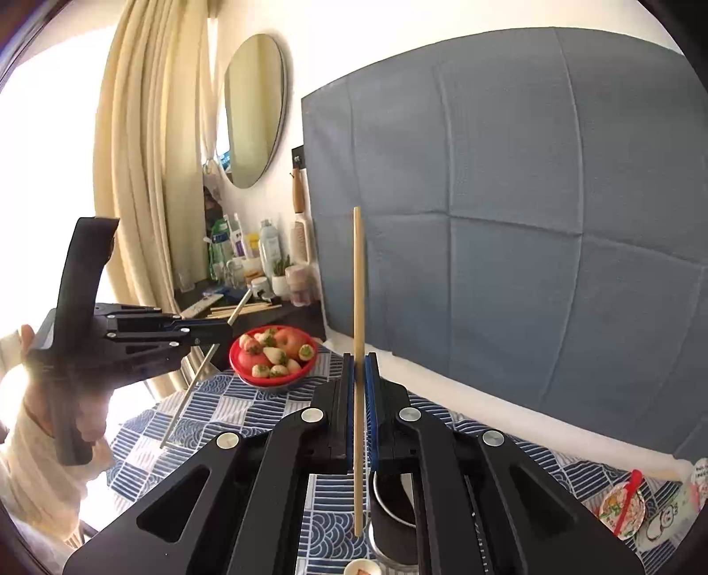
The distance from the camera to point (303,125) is 56.5 centimetres.
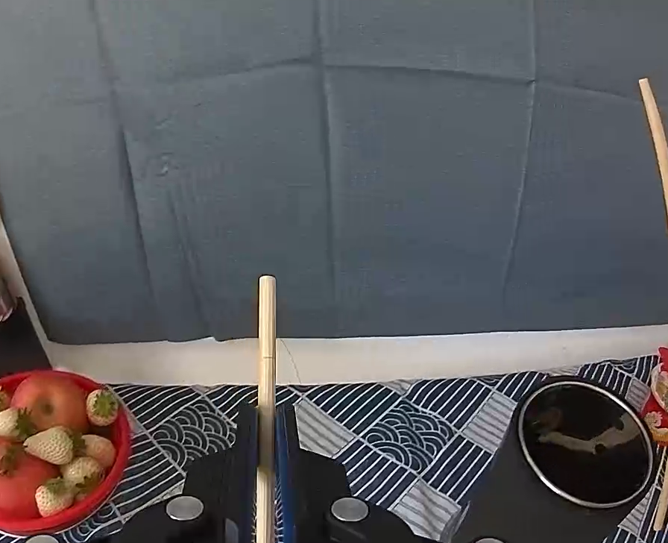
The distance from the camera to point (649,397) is 42.0 centimetres.
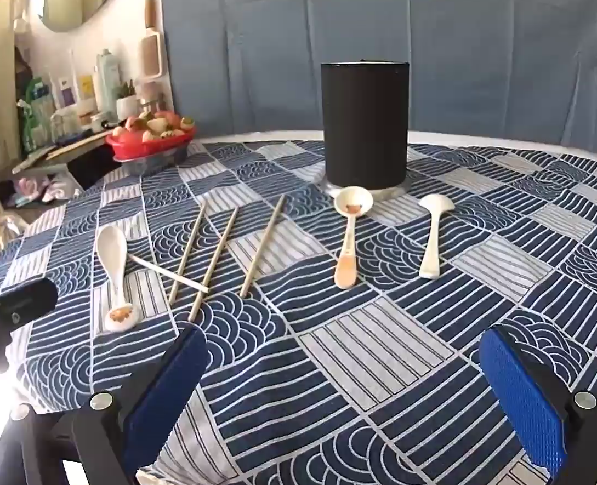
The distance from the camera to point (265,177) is 48.1 centimetres.
